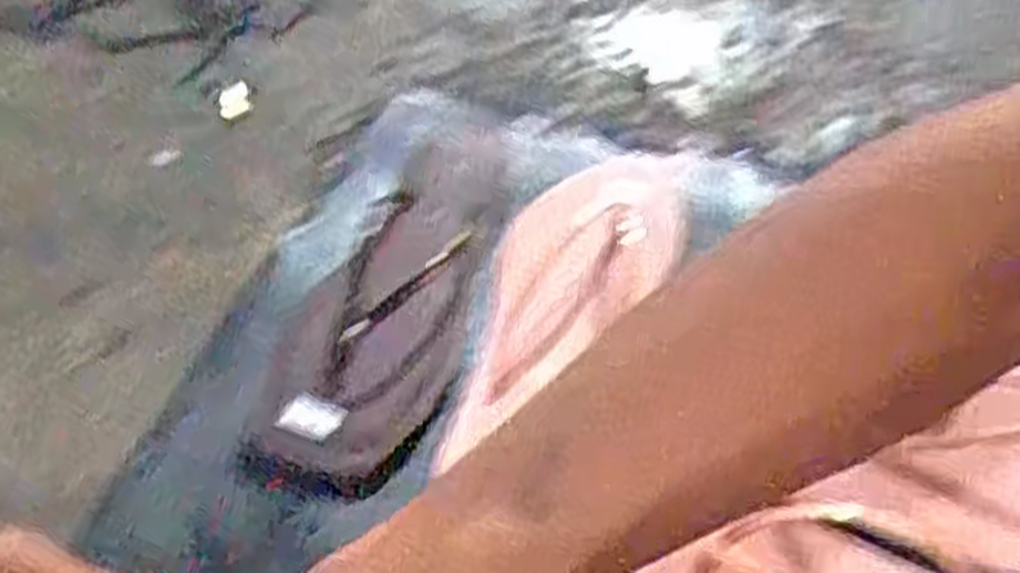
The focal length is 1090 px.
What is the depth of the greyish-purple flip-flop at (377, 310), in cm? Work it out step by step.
Edge pixels: (499, 134), (279, 464)
True span: about 20.6 cm
Span in the image = sqrt((499 - 279)^2 + (464 - 134)^2) = 397 px
Depth = focal length * true span / span in the image = 1090 * 20.6 / 397 = 56.6 cm
